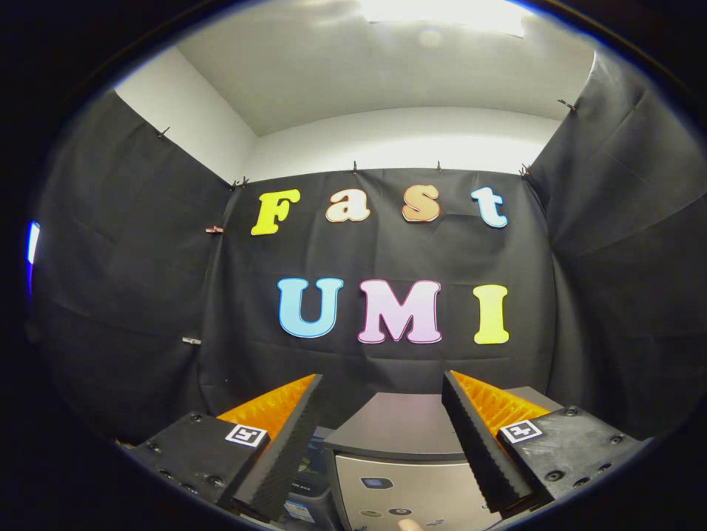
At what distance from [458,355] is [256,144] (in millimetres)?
2929

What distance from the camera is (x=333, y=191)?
51.51 inches

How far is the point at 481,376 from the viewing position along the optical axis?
30.67 inches

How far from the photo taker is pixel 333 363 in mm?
944

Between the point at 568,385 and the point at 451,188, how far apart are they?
1220 millimetres

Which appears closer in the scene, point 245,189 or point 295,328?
point 295,328

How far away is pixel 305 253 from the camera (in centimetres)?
117.5

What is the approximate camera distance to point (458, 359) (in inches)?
33.02

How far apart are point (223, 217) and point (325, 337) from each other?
1102 mm

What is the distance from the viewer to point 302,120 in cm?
218.6

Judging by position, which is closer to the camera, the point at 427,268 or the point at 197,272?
the point at 427,268

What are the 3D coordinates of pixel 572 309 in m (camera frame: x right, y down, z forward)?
(0.882, 0.200, 0.667)

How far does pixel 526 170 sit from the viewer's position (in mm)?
1016

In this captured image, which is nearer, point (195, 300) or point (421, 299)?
point (421, 299)

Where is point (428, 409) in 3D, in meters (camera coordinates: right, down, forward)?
(0.133, 0.313, 0.364)

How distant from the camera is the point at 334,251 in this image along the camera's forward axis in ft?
3.764

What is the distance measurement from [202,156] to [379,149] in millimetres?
1636
